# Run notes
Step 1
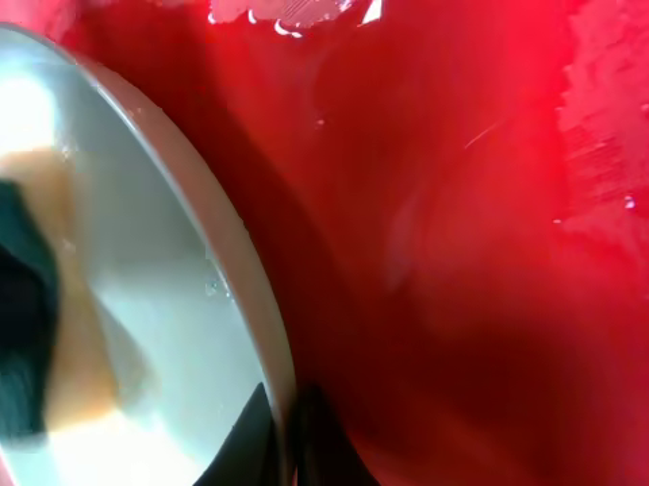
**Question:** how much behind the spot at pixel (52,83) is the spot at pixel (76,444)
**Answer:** around 41 millimeters

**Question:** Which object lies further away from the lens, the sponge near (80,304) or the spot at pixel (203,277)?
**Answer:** the sponge near (80,304)

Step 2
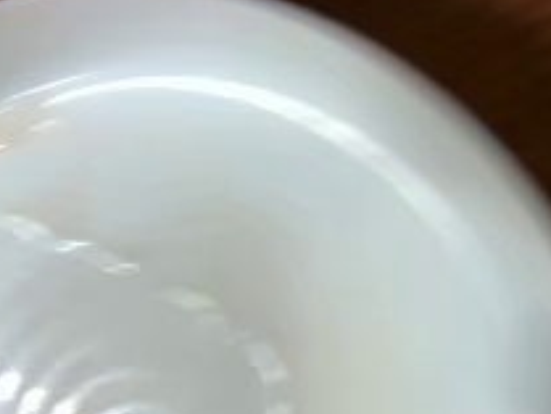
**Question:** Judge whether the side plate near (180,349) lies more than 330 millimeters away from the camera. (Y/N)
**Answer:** N

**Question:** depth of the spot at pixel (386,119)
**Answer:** around 151 millimeters

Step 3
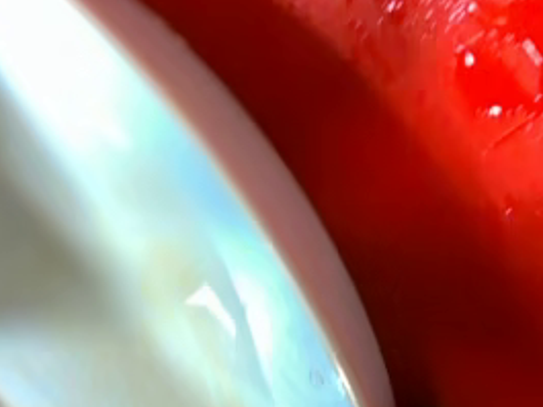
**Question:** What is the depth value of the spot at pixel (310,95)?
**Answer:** around 86 millimeters

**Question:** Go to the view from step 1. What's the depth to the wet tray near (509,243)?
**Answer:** around 68 millimeters

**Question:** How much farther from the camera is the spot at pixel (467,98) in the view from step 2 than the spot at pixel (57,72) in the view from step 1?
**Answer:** 48 millimeters

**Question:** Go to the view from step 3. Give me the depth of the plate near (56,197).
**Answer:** around 115 millimeters

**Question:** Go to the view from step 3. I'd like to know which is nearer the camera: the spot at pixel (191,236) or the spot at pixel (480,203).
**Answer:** the spot at pixel (480,203)

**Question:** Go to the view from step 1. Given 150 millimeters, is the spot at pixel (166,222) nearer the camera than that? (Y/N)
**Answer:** Y

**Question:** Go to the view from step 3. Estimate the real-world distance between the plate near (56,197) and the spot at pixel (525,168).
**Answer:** around 76 millimeters

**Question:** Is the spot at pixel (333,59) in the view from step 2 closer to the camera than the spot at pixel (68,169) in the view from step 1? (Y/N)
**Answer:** N

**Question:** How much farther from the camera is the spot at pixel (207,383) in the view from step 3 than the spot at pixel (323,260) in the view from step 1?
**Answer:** 25 millimeters

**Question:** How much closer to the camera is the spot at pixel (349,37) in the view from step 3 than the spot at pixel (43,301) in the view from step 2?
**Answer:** 101 millimeters

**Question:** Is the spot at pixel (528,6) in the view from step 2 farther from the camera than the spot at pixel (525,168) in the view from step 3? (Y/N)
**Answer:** Y

